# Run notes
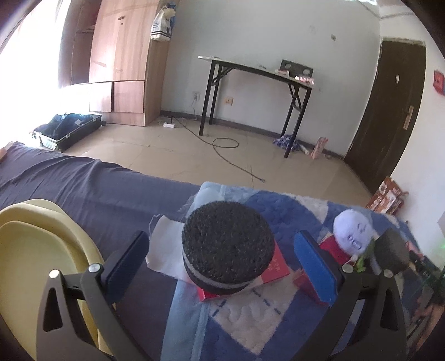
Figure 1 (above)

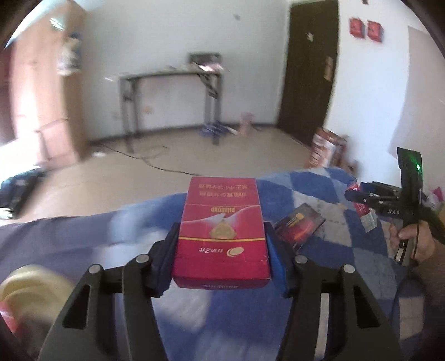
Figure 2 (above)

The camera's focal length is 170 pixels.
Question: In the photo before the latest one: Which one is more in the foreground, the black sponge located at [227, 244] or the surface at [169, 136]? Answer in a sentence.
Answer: From the camera's viewpoint, the closer of the black sponge located at [227, 244] and the surface at [169, 136] is the black sponge located at [227, 244].

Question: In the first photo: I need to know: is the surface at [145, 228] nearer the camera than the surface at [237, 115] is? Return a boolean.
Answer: true

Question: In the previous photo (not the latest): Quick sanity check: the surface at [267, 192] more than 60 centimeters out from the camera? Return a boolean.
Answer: false

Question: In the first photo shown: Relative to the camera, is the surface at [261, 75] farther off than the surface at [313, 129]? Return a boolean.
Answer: false

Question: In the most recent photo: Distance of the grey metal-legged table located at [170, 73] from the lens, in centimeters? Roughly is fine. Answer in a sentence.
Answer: The z-distance from the camera to the grey metal-legged table located at [170, 73] is 117 centimeters.

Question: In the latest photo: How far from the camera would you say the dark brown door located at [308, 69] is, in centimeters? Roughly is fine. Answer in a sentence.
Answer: Looking through the camera, the dark brown door located at [308, 69] is about 150 centimeters away.

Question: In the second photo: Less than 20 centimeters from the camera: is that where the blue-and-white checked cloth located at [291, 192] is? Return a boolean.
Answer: false

